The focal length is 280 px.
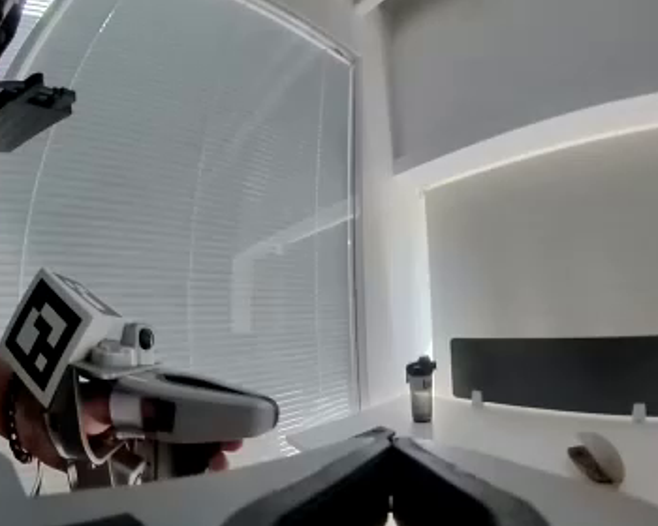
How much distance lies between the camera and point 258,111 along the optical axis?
3.206ft

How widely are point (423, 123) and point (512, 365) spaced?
113.5 centimetres

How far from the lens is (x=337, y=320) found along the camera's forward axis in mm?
1028

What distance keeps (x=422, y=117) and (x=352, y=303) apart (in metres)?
0.948

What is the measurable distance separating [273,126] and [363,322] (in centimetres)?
79.1

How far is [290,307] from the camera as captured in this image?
931 millimetres

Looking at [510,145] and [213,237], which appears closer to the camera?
[213,237]

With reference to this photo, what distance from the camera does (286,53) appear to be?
108.7 cm

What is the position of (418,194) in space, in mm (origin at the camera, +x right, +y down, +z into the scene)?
(443, -359, 1387)

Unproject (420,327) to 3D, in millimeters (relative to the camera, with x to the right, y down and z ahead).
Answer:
(419, 302, 1247)

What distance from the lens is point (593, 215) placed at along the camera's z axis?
74.0 centimetres

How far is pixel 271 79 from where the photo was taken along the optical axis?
3.375 ft

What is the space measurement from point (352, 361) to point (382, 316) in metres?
0.226

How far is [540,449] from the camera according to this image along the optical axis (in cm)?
46.1

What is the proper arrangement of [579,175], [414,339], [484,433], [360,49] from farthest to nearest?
[360,49]
[414,339]
[579,175]
[484,433]

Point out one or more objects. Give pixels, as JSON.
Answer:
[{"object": "glasses case", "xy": [595, 463]}]

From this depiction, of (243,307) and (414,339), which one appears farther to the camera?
(414,339)

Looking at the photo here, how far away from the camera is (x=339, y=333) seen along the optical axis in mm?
1020
